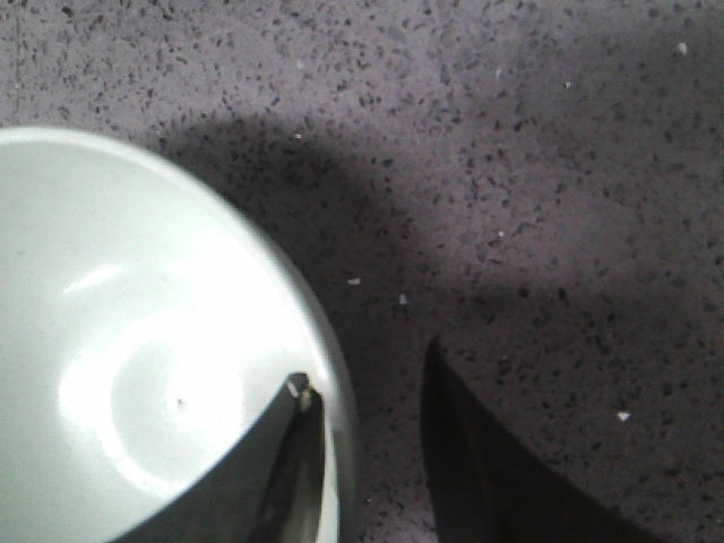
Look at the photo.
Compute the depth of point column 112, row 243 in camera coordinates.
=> Depth: 15.1 cm.
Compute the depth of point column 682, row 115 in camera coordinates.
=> Depth: 13.3 cm.
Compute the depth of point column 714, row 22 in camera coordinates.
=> Depth: 13.2 cm.
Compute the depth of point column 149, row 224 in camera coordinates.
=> Depth: 14.4 cm.
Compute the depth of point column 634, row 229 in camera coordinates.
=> Depth: 13.5 cm.
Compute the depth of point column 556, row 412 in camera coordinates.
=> Depth: 13.9 cm.
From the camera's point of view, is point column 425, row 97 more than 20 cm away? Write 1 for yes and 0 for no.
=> 0
